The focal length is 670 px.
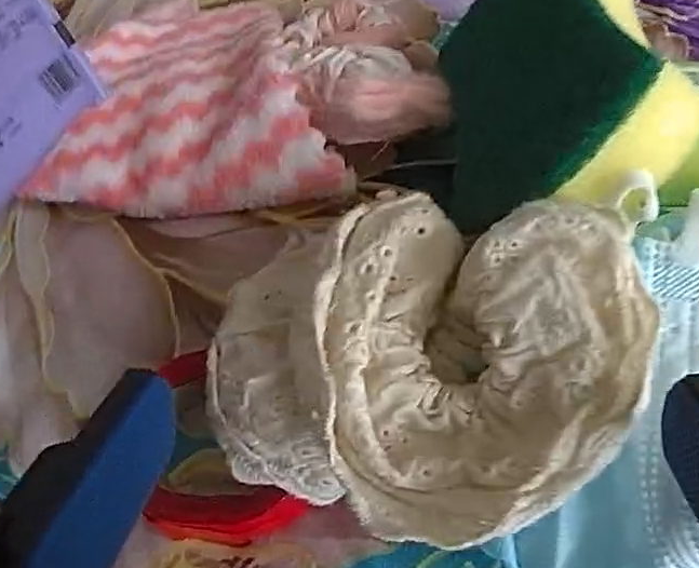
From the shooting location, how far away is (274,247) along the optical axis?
0.21m

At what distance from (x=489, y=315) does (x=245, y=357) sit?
1.93 inches

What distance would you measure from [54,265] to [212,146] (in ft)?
0.26

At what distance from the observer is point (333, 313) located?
12.7cm

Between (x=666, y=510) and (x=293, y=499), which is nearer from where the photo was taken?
(x=666, y=510)

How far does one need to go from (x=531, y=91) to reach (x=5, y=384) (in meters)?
0.19

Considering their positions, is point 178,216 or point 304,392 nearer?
point 304,392

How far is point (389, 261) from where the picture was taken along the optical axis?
133mm

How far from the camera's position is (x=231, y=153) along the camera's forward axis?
0.685 ft

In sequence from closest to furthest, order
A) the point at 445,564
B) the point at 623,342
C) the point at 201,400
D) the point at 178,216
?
the point at 623,342
the point at 445,564
the point at 201,400
the point at 178,216

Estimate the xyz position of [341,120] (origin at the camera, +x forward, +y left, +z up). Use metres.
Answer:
(0.199, 0.003, 0.050)

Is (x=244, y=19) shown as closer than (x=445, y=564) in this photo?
No

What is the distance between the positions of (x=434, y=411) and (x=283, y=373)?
3.0cm

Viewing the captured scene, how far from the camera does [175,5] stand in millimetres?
299

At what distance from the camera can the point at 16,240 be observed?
243 mm

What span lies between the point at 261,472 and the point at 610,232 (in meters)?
0.09

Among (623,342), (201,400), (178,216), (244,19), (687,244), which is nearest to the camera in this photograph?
(623,342)

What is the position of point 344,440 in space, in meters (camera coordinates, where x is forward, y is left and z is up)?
(0.122, 0.001, -0.029)

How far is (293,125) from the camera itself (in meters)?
0.20

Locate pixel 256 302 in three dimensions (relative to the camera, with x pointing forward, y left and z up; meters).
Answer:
(0.135, 0.019, -0.004)

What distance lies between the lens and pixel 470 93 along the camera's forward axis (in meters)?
0.20

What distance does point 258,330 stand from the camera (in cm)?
13.2

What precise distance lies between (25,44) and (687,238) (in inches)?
6.95
